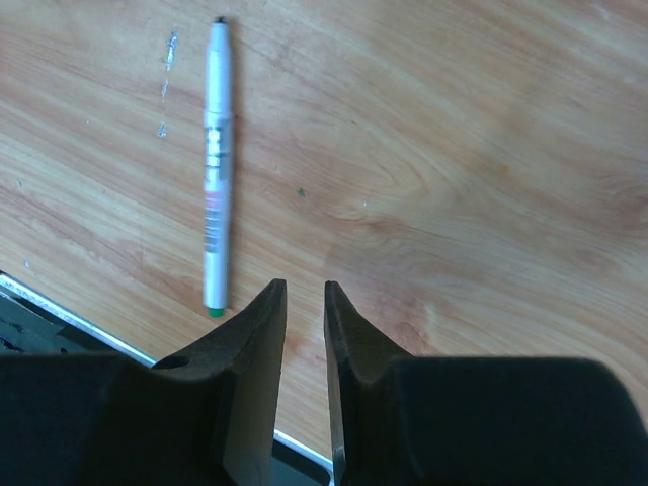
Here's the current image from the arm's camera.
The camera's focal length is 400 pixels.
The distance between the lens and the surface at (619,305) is 14.0 centimetres.
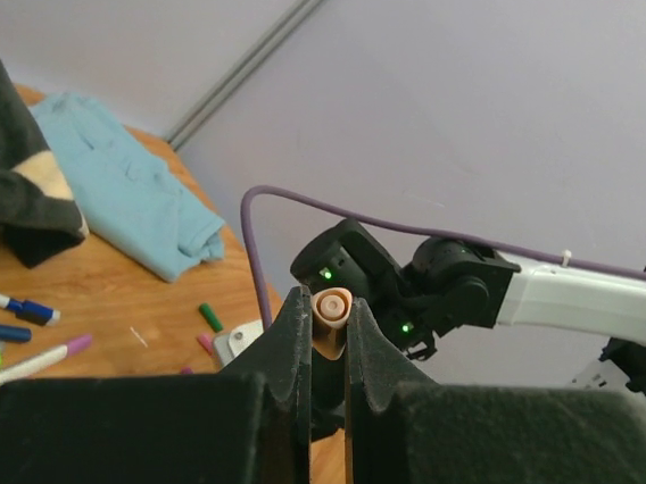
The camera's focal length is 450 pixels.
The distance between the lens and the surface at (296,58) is 88.6 centimetres.
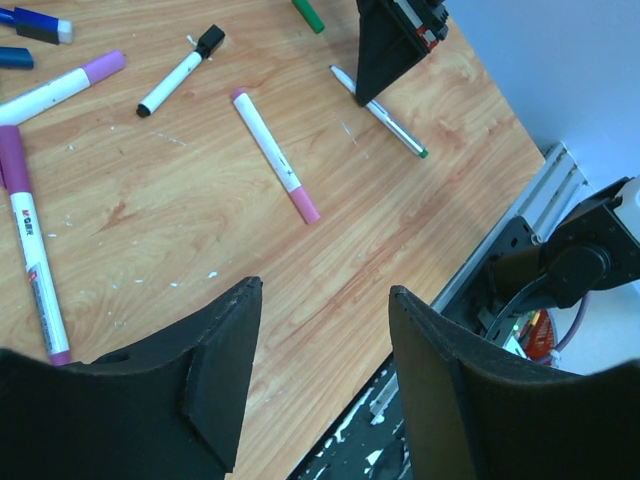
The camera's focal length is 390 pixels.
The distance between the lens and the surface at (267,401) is 26.3 centimetres.
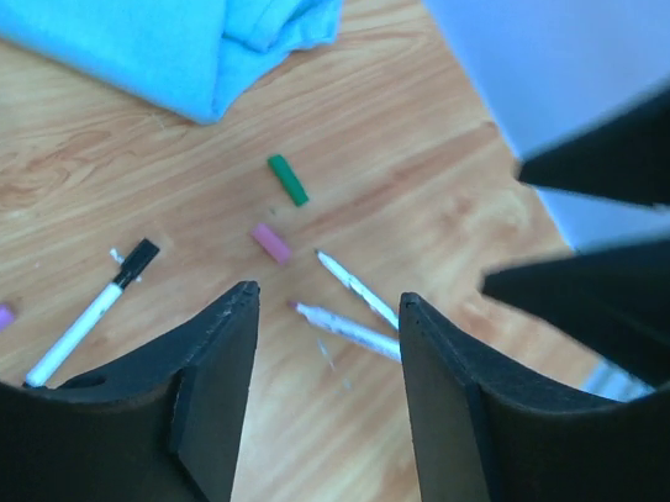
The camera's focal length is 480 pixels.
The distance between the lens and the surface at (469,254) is 43.0 centimetres.
